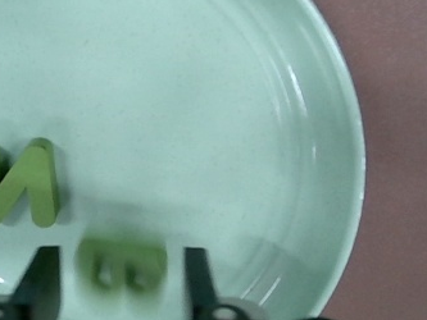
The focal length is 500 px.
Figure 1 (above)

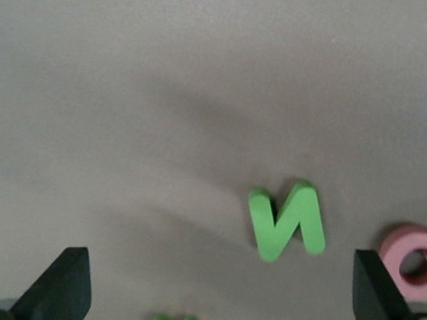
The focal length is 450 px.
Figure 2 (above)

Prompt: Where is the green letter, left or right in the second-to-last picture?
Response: left

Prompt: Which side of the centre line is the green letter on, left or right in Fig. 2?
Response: right

